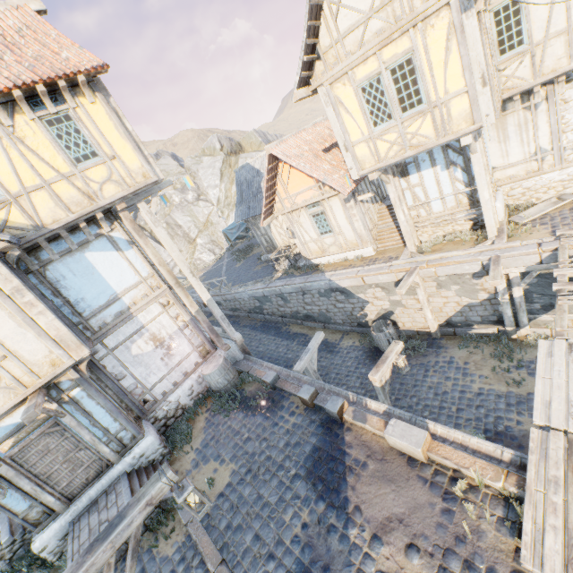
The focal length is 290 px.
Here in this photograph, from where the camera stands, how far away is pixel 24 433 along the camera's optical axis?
6.86 meters

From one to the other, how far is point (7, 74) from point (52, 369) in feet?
23.4

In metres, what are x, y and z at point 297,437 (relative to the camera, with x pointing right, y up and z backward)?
(0.28, -3.75, -7.12)

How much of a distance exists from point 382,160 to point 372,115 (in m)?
1.33

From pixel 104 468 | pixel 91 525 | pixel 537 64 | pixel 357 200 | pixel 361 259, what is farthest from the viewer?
pixel 361 259

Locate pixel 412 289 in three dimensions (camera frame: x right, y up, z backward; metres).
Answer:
(5.04, -0.13, -11.48)

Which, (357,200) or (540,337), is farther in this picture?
(357,200)

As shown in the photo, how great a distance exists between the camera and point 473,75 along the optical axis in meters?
7.01

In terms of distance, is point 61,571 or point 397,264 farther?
point 397,264

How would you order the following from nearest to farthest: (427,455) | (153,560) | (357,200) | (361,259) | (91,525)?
(427,455) → (153,560) → (91,525) → (357,200) → (361,259)

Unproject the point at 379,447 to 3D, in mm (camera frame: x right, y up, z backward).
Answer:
(1933, -3352, -5977)

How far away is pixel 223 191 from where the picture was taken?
4006 cm

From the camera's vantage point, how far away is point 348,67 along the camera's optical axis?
26.7 ft

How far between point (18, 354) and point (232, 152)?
41.9 m

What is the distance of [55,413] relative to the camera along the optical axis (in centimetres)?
689

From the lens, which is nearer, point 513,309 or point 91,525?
point 91,525

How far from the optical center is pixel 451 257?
1016 centimetres

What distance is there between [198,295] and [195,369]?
2.71 m

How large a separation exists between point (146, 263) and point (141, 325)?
2005 millimetres

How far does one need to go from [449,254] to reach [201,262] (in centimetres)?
3629

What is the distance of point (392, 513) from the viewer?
16.2ft

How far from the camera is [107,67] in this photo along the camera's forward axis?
25.5ft

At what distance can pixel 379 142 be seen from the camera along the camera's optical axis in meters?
8.95
